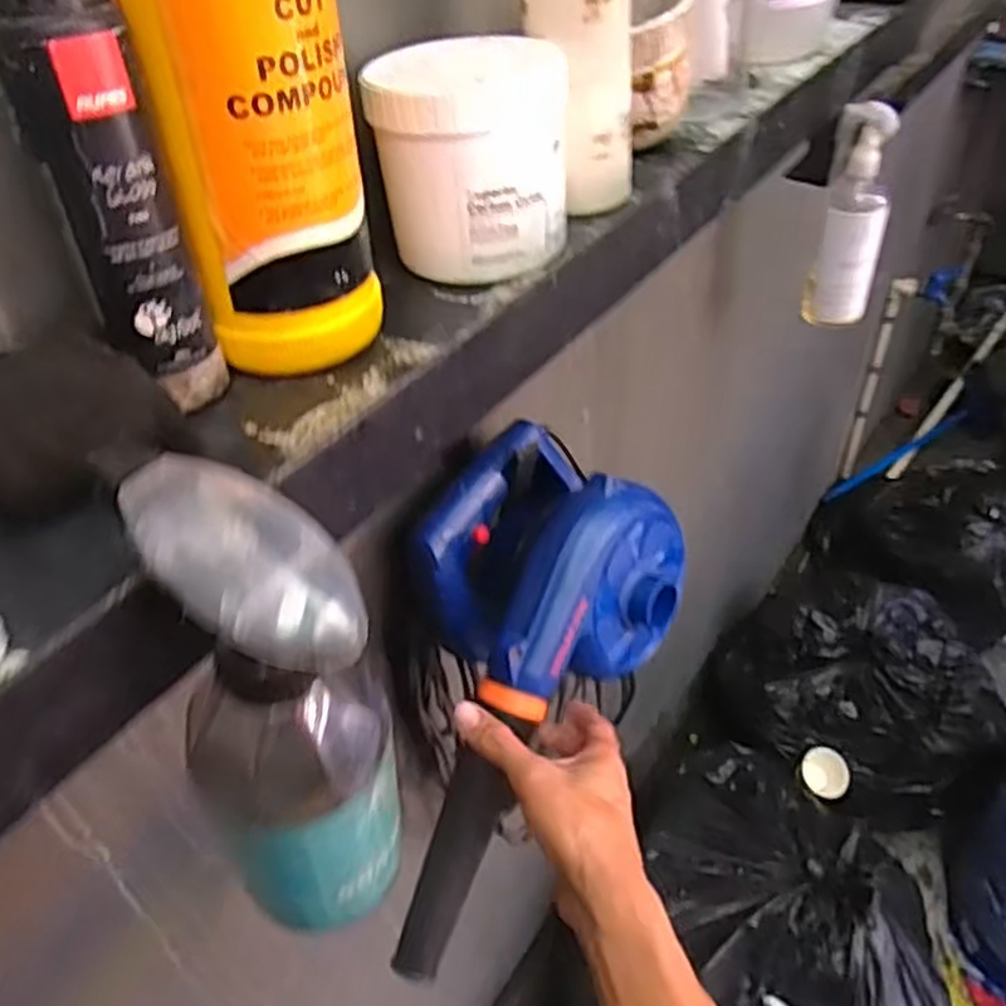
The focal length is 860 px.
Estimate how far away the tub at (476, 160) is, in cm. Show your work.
Opposite edges: (462, 37), (462, 285)
True span ≈ 12.8 cm
Span in the image = 285 - 37 = 248 px
Depth = focal length * true span / span in the image = 860 * 12.8 / 248 = 44.4 cm
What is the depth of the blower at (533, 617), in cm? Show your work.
Opposite edges: (683, 535), (393, 961)
True span ≈ 36.1 cm
Span in the image = sqrt((683 - 393)^2 + (961 - 535)^2) = 515 px
Depth = focal length * true span / span in the image = 860 * 36.1 / 515 = 60.3 cm
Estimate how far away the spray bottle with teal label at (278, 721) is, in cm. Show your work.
Opposite edges: (213, 460), (337, 928)
True span ≈ 16.5 cm
Span in the image = sqrt((337 - 213)^2 + (928 - 460)^2) = 484 px
Depth = focal length * true span / span in the image = 860 * 16.5 / 484 = 29.3 cm
